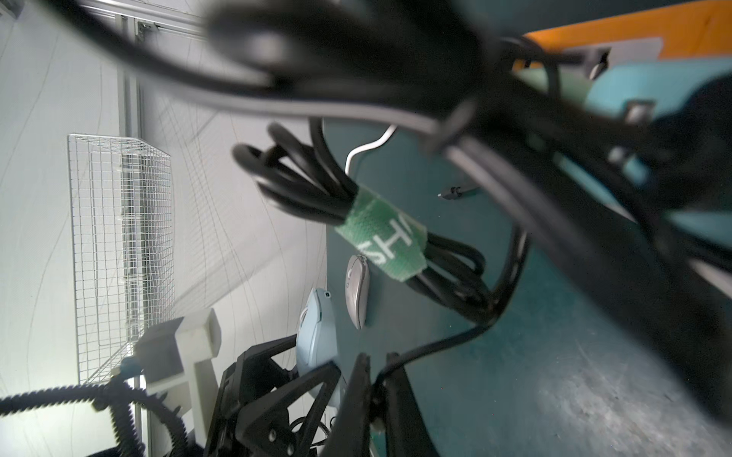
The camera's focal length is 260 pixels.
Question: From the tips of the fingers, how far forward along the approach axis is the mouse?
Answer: 9.6 inches

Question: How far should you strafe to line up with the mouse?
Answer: left 1.0 inches

